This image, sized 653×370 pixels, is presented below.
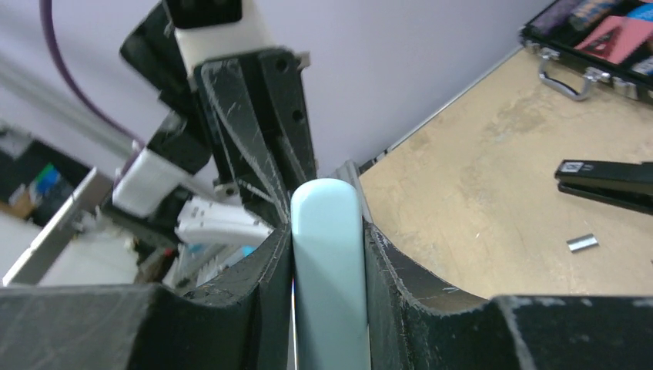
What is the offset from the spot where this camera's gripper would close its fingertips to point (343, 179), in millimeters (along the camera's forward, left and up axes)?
(610, -27, 50)

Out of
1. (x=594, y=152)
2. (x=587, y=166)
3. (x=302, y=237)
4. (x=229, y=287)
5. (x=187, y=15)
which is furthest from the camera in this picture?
(x=594, y=152)

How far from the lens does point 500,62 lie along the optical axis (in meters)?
0.64

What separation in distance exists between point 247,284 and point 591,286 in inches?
15.25

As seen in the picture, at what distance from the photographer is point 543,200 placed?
0.42 meters

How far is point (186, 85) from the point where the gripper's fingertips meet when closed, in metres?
0.21

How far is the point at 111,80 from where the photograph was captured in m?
0.59

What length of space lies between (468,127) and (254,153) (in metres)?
0.50

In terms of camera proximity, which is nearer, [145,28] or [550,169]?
[145,28]

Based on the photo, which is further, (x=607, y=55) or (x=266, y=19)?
(x=266, y=19)

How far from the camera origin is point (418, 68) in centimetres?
65.5

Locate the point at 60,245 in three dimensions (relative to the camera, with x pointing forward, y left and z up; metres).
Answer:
(1.003, 0.827, -0.169)

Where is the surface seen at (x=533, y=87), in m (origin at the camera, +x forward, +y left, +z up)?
(0.538, -0.325, 0.166)

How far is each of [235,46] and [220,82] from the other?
0.099ft

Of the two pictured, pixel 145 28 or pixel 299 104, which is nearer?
pixel 299 104

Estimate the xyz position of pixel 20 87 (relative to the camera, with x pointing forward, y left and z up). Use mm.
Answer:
(571, 540, 176)

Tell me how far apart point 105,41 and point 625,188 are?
75.3cm

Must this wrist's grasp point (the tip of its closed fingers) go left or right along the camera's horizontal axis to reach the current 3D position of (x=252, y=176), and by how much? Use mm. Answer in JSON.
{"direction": "left", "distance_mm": 50}

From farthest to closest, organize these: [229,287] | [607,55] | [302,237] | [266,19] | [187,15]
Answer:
[266,19] → [607,55] → [187,15] → [302,237] → [229,287]

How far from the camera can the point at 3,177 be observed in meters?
1.18

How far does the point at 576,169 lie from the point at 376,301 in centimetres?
39.5

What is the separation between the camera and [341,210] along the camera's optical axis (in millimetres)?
122

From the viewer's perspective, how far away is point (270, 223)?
218mm

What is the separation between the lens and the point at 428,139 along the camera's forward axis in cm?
64.7

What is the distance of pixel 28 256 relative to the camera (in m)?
0.97

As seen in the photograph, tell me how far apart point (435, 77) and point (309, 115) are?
26.5cm

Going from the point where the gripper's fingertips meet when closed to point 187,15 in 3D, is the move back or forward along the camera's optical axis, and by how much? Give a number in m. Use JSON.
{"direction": "forward", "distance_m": 0.044}
